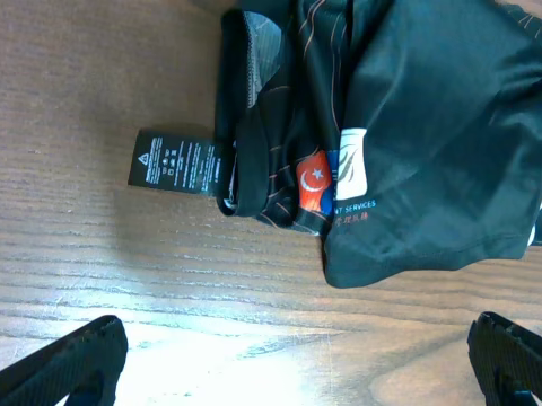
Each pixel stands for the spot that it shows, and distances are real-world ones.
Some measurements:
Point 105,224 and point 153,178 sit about 0.034 m from each other.
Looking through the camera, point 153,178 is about 0.200 m away.
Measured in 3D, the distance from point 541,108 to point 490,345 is 0.228 m.
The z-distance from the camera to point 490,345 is 0.083 m.
